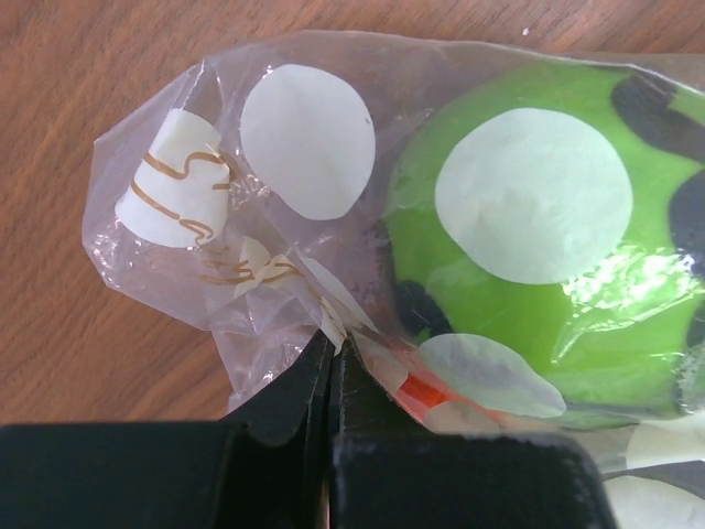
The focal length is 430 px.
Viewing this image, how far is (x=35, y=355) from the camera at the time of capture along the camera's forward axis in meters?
0.18

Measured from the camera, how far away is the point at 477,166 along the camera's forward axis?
0.08 metres

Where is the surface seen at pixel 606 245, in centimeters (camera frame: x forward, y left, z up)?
(7.8, -4.5, 0.4)

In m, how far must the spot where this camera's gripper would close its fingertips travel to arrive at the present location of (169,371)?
0.09

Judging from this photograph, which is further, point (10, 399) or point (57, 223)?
point (10, 399)

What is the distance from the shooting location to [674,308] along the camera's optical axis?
3.12 inches

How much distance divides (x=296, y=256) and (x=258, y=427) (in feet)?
0.19

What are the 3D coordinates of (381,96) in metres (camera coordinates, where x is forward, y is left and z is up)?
(0.117, -0.006, 0.047)

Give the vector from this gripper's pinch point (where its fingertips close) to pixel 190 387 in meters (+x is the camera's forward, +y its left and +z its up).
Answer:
(0.043, 0.068, -0.029)

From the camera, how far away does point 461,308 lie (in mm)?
89

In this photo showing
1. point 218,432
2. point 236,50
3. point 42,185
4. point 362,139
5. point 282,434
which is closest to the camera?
point 218,432

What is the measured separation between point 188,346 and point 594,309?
155mm

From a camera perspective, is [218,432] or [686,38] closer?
[218,432]

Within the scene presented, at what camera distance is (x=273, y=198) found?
0.12m

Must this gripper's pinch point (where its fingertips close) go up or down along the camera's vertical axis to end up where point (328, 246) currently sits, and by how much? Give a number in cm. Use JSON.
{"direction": "up", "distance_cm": 3.0}

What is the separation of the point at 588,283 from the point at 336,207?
0.06 meters

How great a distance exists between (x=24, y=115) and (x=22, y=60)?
1.7 centimetres

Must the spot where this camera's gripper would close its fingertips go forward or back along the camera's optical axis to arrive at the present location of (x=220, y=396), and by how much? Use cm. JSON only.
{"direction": "forward", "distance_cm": 4.5}

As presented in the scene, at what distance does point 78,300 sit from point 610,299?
0.18 m

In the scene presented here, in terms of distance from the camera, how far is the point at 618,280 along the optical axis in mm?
79

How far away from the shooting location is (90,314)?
0.17 meters

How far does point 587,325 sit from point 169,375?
170mm

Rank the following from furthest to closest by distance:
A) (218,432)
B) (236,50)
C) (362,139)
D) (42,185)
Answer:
(42,185), (236,50), (362,139), (218,432)

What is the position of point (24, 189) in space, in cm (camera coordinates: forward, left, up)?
(14.7, 11.6, 2.7)

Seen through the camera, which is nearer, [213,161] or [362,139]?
[362,139]

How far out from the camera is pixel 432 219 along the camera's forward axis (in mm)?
88

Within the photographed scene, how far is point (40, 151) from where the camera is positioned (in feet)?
0.46
